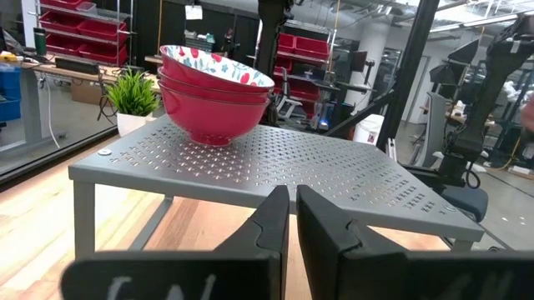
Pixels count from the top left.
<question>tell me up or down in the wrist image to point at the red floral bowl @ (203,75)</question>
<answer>up</answer>
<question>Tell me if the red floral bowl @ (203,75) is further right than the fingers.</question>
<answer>nope</answer>
